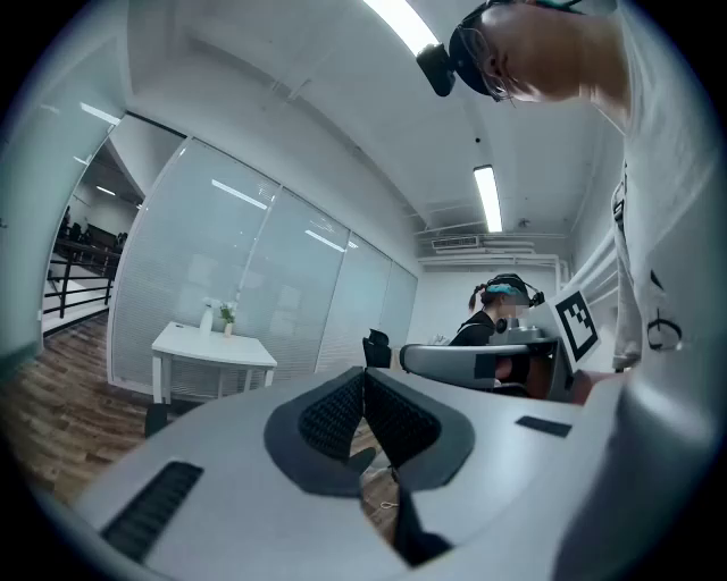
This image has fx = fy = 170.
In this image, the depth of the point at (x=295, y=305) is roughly 1.8 m.
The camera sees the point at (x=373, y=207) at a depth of 2.6 m.
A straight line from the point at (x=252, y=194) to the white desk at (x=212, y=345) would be 1.4 m long.
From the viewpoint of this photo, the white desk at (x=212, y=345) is 0.9 m away.
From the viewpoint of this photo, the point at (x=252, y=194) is 1.4 m away.
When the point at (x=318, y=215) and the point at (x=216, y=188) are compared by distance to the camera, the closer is the point at (x=216, y=188).
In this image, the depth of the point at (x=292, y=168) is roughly 1.6 m.
